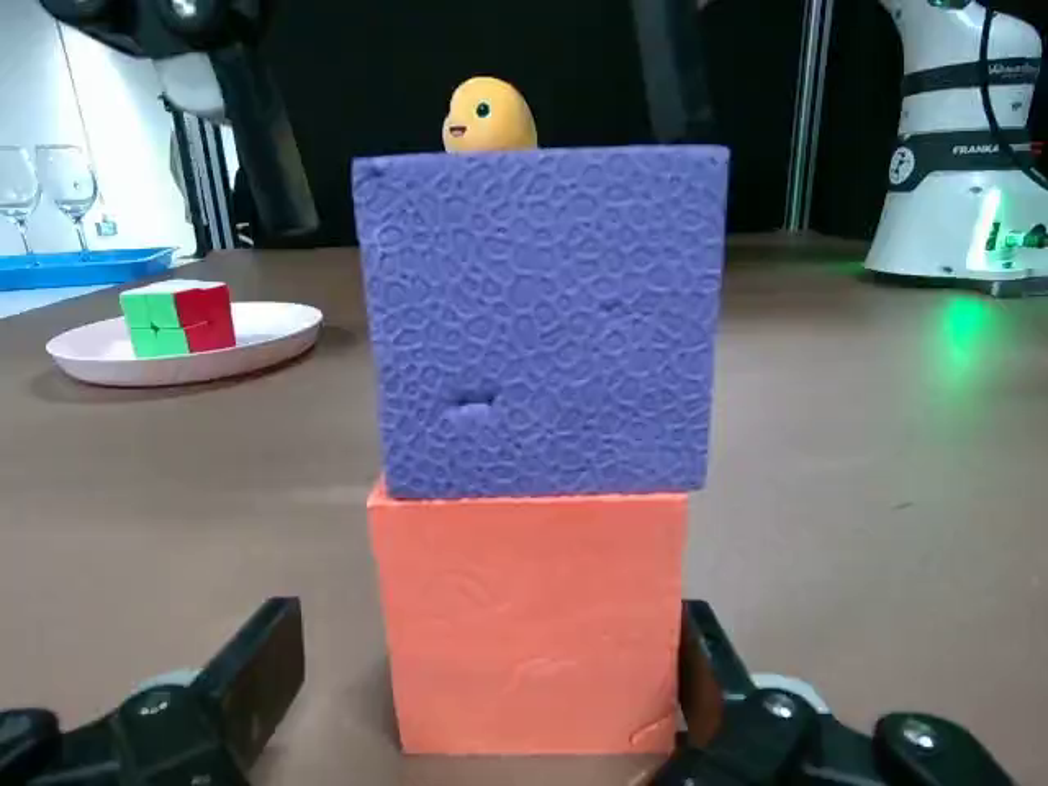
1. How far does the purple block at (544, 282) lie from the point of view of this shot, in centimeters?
Its depth is about 10.5cm.
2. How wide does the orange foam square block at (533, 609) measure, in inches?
2.3in wide.
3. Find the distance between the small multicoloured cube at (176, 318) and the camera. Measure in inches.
Looks like 16.7in.
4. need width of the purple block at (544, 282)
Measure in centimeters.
I'd put it at 5.8cm.
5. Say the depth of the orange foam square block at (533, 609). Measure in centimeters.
Roughly 12.7cm from the viewpoint.
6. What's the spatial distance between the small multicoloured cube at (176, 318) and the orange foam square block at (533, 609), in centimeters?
About 39.3cm, straight-line.
